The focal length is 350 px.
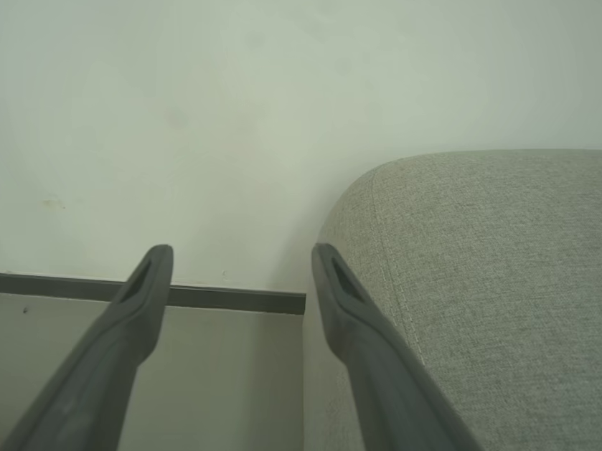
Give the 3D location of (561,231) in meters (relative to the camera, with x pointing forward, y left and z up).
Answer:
(0.217, -0.149, -0.004)

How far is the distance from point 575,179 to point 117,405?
1.038 ft

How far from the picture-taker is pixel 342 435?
19.2cm

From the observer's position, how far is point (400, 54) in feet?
1.139

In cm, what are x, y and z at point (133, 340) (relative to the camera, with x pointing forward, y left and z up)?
(7.6, 3.9, -2.7)

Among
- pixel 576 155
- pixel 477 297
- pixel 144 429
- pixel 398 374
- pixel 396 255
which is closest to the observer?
pixel 398 374

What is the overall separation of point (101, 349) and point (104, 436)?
0.017 metres

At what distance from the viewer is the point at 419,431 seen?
0.062 meters

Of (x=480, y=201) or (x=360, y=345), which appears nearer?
(x=360, y=345)

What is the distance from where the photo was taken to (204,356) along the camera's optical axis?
1.685 feet

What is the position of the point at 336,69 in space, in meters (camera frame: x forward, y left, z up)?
(0.355, -0.033, 0.152)

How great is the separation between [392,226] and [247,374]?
35.3 cm

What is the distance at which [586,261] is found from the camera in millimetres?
197

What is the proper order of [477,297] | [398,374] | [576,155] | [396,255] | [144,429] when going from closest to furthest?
[398,374] < [477,297] < [396,255] < [576,155] < [144,429]

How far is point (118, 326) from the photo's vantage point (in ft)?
0.242

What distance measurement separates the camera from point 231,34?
0.336 meters

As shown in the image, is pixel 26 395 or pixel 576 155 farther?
pixel 26 395

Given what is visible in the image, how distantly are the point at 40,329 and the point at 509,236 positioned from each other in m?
0.658

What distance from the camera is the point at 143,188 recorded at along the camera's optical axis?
444 mm

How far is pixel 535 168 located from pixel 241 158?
0.924 feet

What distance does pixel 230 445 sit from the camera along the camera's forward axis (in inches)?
16.65

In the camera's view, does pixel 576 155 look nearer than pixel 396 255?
No

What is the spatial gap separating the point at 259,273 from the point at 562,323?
412 mm
